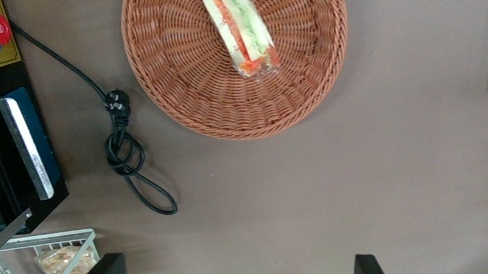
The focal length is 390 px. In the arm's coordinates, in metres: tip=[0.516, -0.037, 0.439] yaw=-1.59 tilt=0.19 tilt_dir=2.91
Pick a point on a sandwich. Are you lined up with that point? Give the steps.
Sandwich: pixel (237, 36)
Where the gripper would land: (273, 71)
Gap right in the image ~ -0.038 m
Gap up in the image ~ 0.059 m
Image right, in the arm's axes = (cos(yaw), sin(yaw)) = (cos(-1.59), sin(-1.59)) = (-0.019, -1.000)
Image up, in the arm's axes = (-sin(yaw), cos(yaw)) = (1.000, -0.019)
Move = gap right * image right + gap up * image up = -0.038 * (-0.019, -1.000) + 0.059 * (1.000, -0.019) = (0.060, 0.037) m
New position = tip + move = (0.516, -0.037) + (0.060, 0.037) = (0.576, 0.000) m
Distance to move = sqrt(0.060**2 + 0.037**2) = 0.070 m
Lined up (within 0.02 m)? 0.070 >= 0.02, so no
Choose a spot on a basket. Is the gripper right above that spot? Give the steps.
Basket: pixel (164, 52)
Where the gripper would land: (273, 71)
Gap right in the image ~ -0.155 m
Gap up in the image ~ 0.029 m
Image right, in the arm's axes = (cos(yaw), sin(yaw)) = (cos(-1.59), sin(-1.59)) = (-0.019, -1.000)
Image up, in the arm's axes = (-sin(yaw), cos(yaw)) = (1.000, -0.019)
Move = gap right * image right + gap up * image up = -0.155 * (-0.019, -1.000) + 0.029 * (1.000, -0.019) = (0.032, 0.154) m
New position = tip + move = (0.516, -0.037) + (0.032, 0.154) = (0.548, 0.117) m
Distance to move = sqrt(0.032**2 + 0.154**2) = 0.157 m
Lined up (within 0.02 m)? 0.157 >= 0.02, so no
